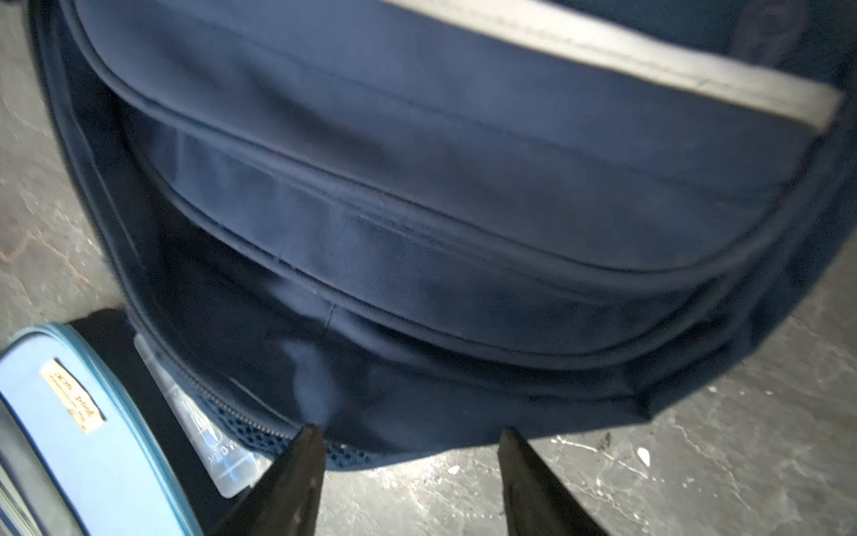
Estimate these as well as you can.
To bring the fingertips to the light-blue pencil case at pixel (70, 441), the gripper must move 9.1 in left, 4.1 in down and 2.9 in forward.
